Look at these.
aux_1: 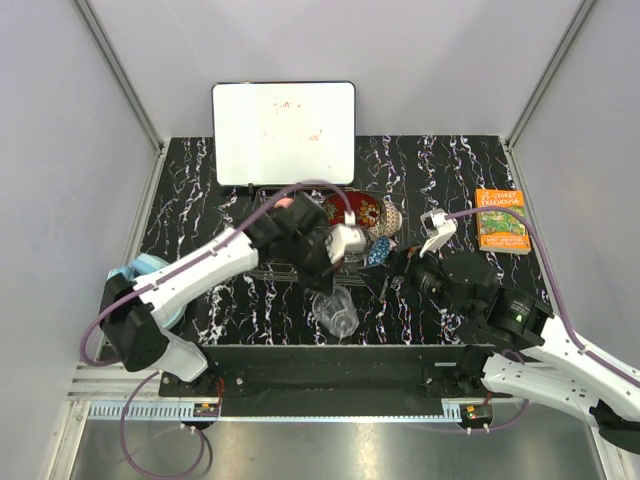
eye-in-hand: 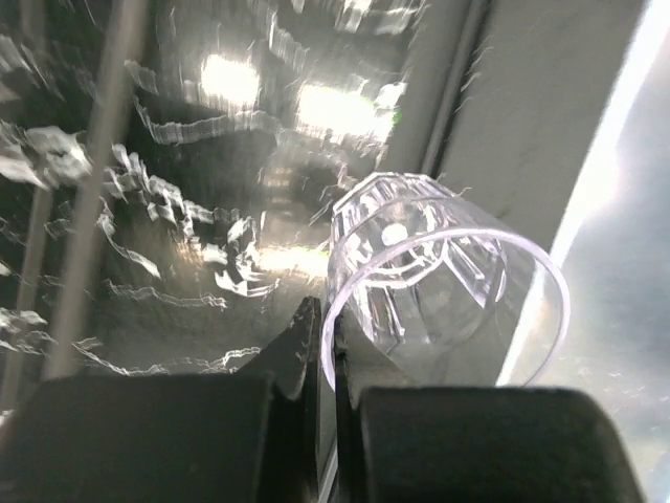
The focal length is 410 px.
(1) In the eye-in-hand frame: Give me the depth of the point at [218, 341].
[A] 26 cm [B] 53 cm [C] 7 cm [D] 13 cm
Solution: [A] 26 cm
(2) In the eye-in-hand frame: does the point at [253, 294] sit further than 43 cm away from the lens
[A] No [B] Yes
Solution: [A] No
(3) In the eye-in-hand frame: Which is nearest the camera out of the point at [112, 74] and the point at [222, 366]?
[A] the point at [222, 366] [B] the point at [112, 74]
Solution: [B] the point at [112, 74]
